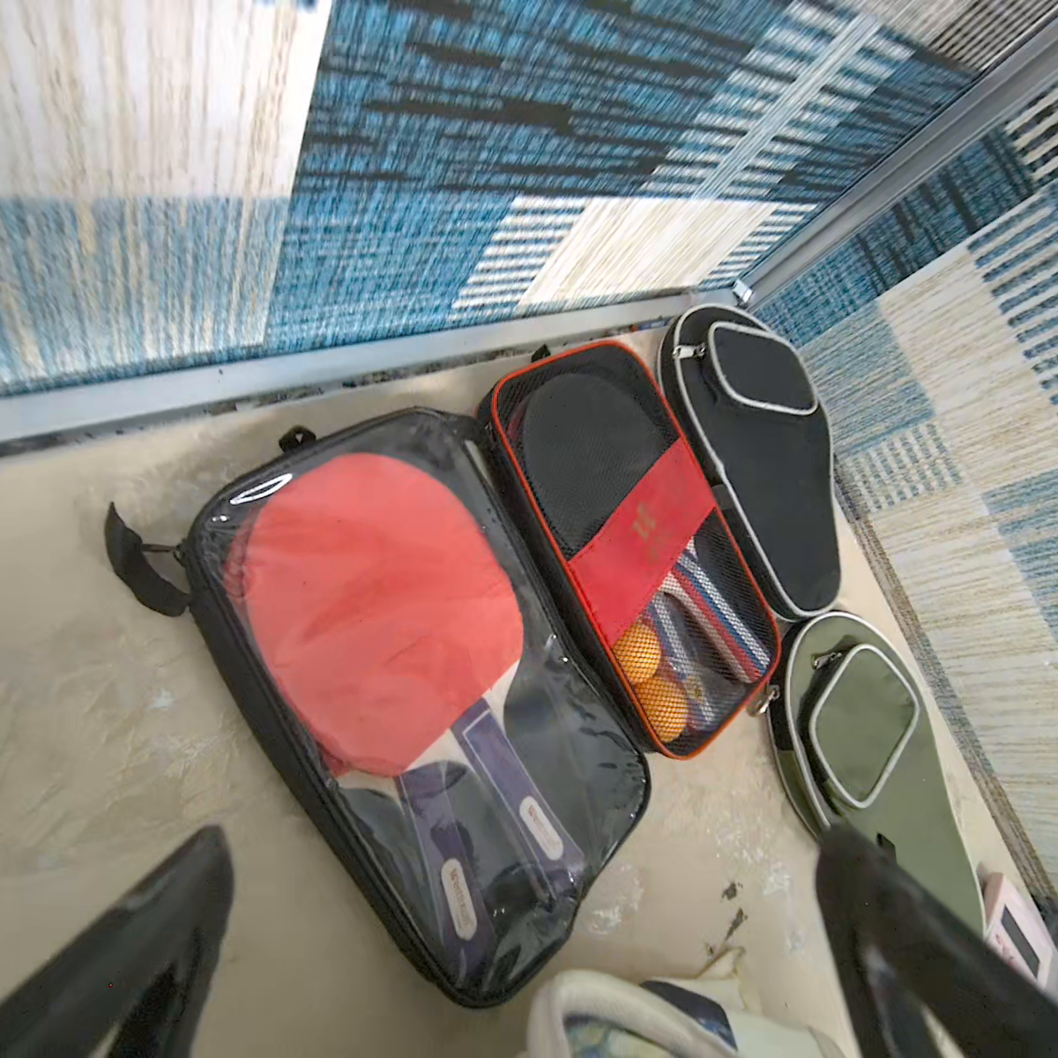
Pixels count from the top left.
The length of the black-and-red case located at (x=659, y=600) is what in m? A rough figure will do. Leave out the unit.
0.27

Need to know the nearer one: the black-and-red case located at (x=659, y=600) or the black case located at (x=730, y=372).
black-and-red case

